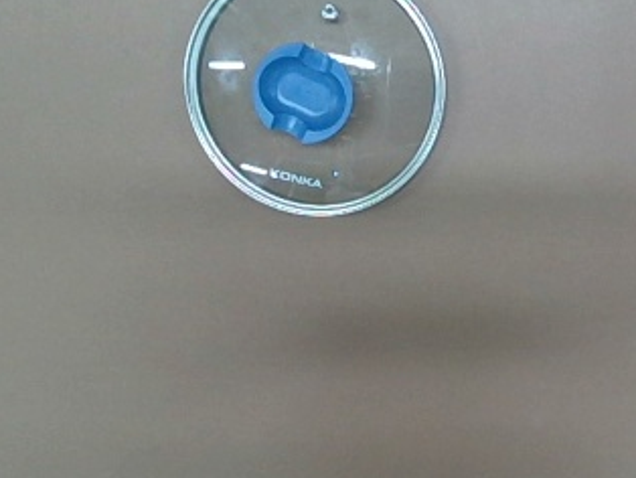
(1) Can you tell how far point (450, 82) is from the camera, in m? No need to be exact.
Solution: approx. 0.52 m
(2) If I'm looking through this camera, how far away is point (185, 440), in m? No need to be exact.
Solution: approx. 0.62 m
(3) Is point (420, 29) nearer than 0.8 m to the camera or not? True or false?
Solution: true
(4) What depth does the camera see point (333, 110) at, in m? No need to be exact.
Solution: approx. 0.49 m
